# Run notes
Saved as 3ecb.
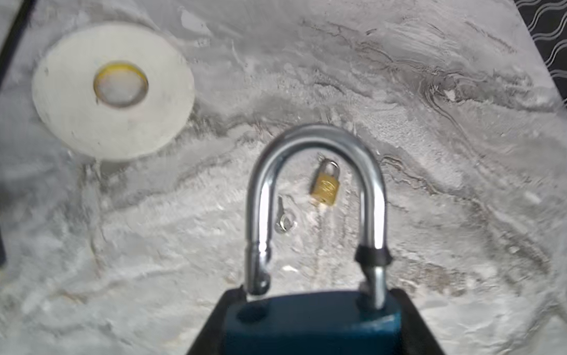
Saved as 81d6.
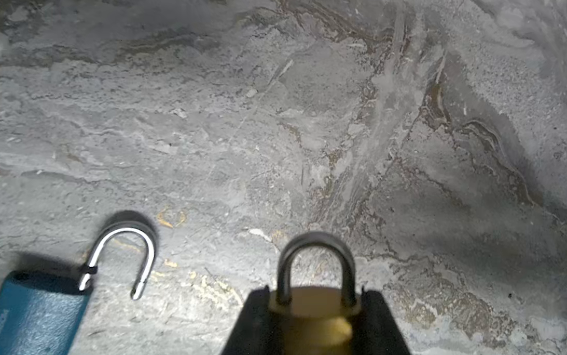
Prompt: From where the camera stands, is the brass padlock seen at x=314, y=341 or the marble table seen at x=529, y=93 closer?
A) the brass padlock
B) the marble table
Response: A

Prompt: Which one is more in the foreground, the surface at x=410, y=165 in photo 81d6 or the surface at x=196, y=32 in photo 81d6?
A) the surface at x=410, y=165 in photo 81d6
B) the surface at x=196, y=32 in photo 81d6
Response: B

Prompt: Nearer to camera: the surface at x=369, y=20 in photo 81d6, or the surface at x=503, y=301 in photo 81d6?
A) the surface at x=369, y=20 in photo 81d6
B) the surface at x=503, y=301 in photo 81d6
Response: A

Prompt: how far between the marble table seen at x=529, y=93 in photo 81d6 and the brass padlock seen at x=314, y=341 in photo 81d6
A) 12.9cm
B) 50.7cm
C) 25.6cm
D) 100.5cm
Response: C

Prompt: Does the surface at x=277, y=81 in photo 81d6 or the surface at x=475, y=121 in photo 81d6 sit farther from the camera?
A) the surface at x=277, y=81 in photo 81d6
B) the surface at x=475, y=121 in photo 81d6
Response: B

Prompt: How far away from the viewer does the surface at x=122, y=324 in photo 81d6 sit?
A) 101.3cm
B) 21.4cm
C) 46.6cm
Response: B

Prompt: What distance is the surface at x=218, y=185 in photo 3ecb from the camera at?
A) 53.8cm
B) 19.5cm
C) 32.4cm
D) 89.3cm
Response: C

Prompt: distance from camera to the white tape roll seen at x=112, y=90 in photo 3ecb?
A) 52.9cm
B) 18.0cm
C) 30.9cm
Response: C

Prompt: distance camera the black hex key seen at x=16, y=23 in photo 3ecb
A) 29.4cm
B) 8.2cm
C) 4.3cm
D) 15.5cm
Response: A

